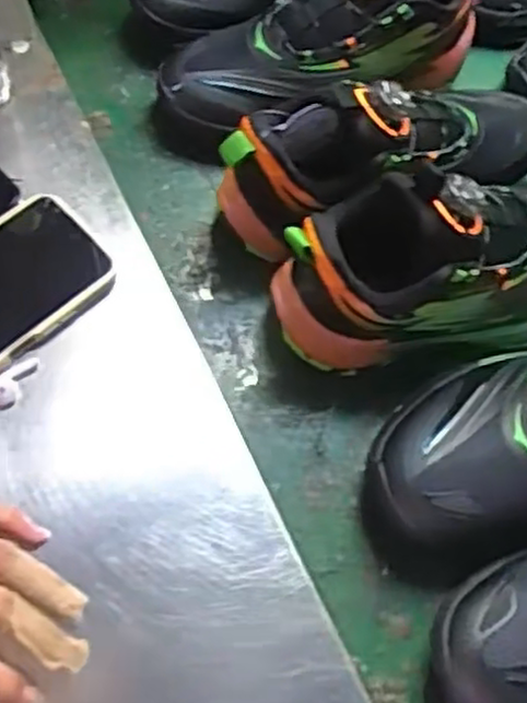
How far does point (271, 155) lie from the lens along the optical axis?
0.452 m

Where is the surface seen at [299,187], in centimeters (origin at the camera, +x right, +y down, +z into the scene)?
(2.2, -10.1, 47.0)

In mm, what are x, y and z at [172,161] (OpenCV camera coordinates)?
(-68, -141, 565)

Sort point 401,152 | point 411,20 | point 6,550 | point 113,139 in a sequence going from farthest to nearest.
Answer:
point 113,139 → point 411,20 → point 401,152 → point 6,550

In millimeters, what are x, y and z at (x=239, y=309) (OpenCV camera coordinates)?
(-16, -29, 530)

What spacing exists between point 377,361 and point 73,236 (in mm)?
356

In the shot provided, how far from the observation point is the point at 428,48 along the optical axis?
552 mm

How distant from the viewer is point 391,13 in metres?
0.506

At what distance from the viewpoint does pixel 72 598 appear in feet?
1.367

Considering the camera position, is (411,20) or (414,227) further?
(411,20)

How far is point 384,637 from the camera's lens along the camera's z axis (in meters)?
0.460

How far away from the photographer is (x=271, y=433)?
50.0 centimetres

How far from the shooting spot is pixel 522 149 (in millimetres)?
540

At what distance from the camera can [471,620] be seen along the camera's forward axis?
1.369 ft

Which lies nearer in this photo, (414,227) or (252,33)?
(414,227)

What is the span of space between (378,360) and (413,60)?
0.752 feet

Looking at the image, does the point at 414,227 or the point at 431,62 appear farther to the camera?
the point at 431,62

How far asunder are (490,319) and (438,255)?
0.082 meters

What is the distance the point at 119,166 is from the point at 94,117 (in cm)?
4.7

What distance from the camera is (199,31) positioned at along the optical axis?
22.03 inches

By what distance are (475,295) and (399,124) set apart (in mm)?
113

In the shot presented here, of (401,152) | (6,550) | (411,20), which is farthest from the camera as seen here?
(411,20)

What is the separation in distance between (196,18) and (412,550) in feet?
1.298
